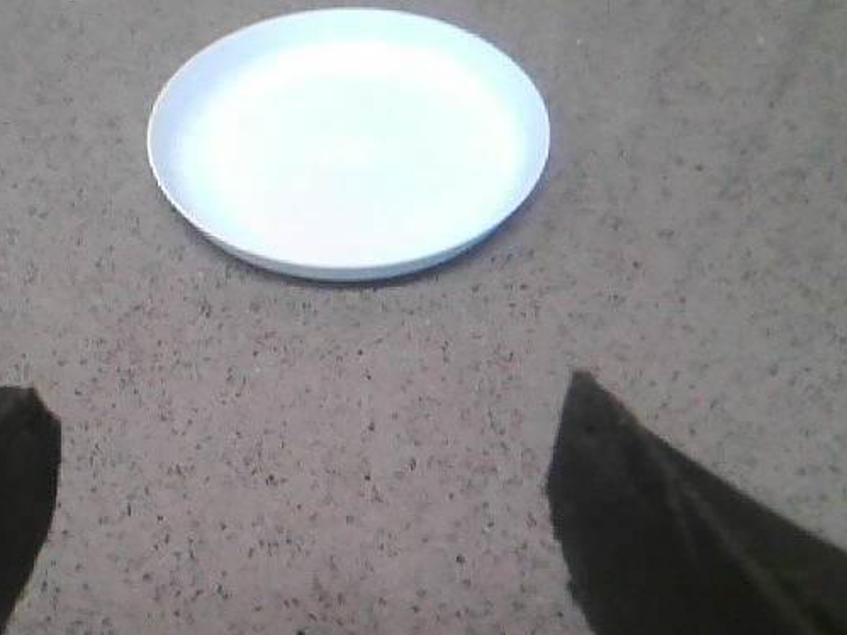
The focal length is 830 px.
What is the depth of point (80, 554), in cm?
27.4
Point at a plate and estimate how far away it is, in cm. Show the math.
Location: (348, 145)
Edge pixels: (148, 144), (547, 144)
Size in pixels = 547 - 148 = 399 px
Physical size: about 18.0 cm
Distance = focal length * physical size / size in pixels = 830 * 18.0 / 399 = 37.4 cm
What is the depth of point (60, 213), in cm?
37.9
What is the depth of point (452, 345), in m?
0.323
